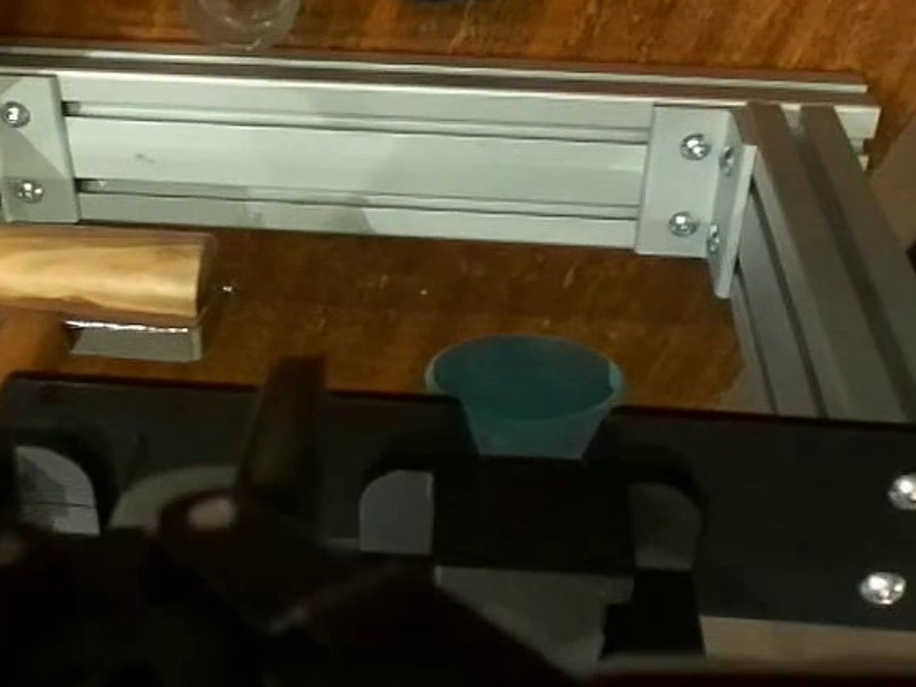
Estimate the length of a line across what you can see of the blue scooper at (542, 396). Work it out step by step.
True span ~ 6.5 cm
Endpoints: (433, 391), (620, 401)
Apparent span = sqrt((620 - 433)**2 + (401 - 391)**2) = 187 px
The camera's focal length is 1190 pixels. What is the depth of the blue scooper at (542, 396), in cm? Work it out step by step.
Distance = focal length * true span / apparent span = 1190 * 6.5 / 187 = 41.4 cm
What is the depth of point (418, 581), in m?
0.10
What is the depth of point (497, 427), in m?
0.38
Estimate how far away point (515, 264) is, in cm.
60.8
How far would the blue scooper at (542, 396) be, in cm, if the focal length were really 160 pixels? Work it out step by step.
Distance = focal length * true span / apparent span = 160 * 6.5 / 187 = 5.6 cm
